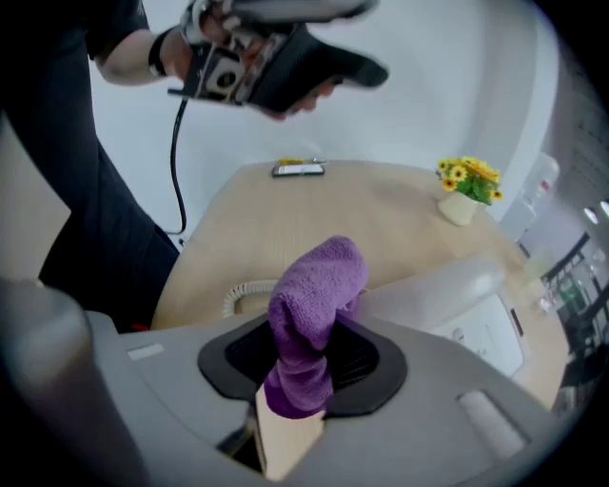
Q1. Which is farther away in this picture, the purple cloth at column 314, row 305 or the spot at column 431, row 256?
A1. spot at column 431, row 256

Q2. How much deeper does the spot at column 316, row 150 sit in the image than the spot at column 201, row 224? Report lengths in centimetres.
A2. 25.7

Q3. Would you say the spot at column 425, row 210 lies more than 61 cm from where the camera is?
A3. No

Q4. What is the depth value of the spot at column 391, row 205? Report lengths in centimetres.
A4. 32.3

